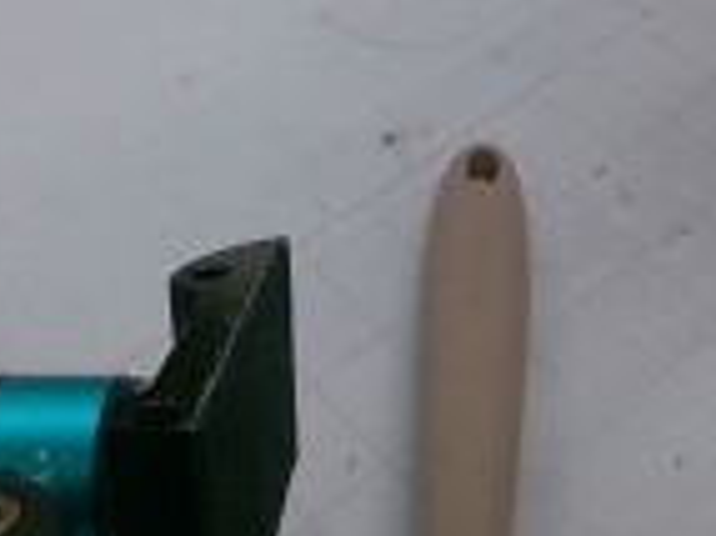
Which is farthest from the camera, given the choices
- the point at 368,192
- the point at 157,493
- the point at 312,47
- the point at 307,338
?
the point at 312,47

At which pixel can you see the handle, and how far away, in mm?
[463, 428], 205 mm

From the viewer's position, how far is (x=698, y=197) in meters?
0.260

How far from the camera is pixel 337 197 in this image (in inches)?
10.31

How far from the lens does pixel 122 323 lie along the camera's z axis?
0.242m

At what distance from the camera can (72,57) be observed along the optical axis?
29.3 centimetres

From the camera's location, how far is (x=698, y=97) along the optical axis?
28.0 cm

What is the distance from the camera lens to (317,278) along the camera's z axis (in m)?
0.248

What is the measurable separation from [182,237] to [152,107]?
0.145 ft

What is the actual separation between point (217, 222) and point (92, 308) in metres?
0.035

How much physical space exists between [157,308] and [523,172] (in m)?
0.093

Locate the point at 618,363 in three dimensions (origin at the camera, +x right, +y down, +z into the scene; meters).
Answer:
(0.056, 0.021, 0.232)

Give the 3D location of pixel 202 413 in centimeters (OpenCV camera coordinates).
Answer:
(-1.1, 1.0, 7.6)

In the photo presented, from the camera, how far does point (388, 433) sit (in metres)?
0.224

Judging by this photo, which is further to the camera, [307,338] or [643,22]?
[643,22]

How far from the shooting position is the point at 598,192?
0.261 m

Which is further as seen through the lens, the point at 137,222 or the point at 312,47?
the point at 312,47
